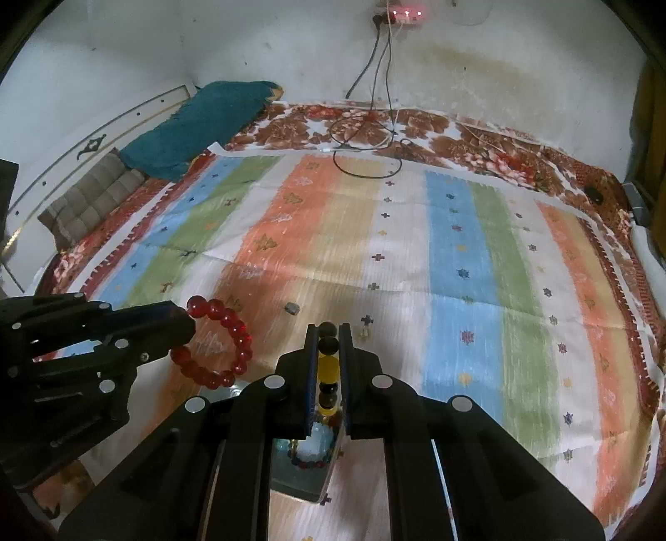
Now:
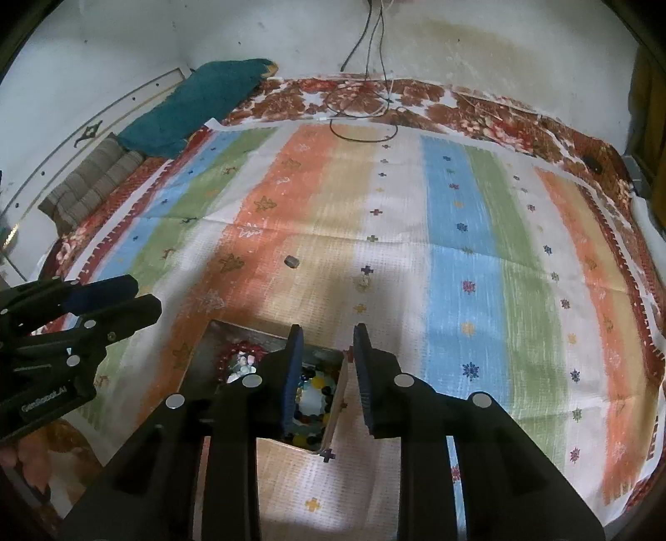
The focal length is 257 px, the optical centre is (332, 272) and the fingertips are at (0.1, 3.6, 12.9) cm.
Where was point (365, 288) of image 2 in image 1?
[365, 339]
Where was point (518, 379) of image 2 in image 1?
[511, 426]
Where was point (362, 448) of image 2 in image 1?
[357, 494]
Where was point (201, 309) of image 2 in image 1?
[200, 352]
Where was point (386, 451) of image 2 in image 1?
[379, 498]
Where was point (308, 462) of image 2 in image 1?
[304, 505]
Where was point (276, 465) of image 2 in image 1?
[274, 508]
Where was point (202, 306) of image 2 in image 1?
[200, 349]
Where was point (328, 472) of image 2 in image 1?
[324, 515]
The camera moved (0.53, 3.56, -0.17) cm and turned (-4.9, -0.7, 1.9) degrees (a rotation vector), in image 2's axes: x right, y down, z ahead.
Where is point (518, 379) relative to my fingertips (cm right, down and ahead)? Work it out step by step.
Same point in image 1: (511, 426)
Lens distortion: too large to triangulate
Estimated depth ≈ 22.7 cm
Right of the camera ≈ 22.3 cm
Down from the camera ≈ 12.8 cm
Offset = (right, down, depth) - fingertips = (22.3, 12.8, 22.7) - (0.1, 3.6, 12.9) = (22.2, 9.2, 9.8) cm
Between the fingers? no
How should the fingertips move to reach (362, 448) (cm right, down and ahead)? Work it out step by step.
Same point in image 1: (357, 494)
Lens distortion: too large to triangulate
Estimated depth ≈ 20.6 cm
Right of the camera ≈ 2.9 cm
Down from the camera ≈ 17.1 cm
Offset = (right, down, depth) - fingertips = (2.9, 17.1, 20.6) - (0.1, 3.6, 12.9) = (2.8, 13.5, 7.7) cm
Between the fingers? no
